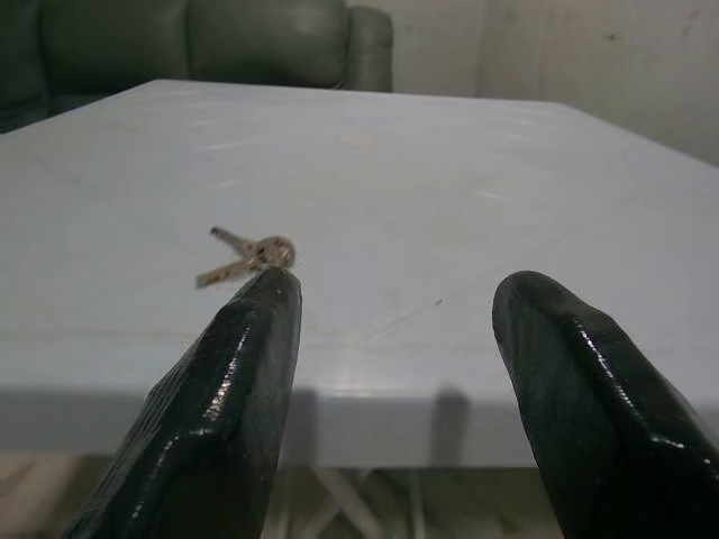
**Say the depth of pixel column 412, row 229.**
32.8 cm or so.

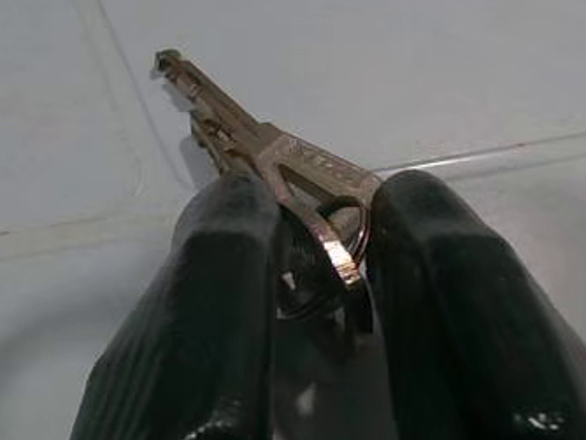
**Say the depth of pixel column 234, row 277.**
7.4 cm or so.

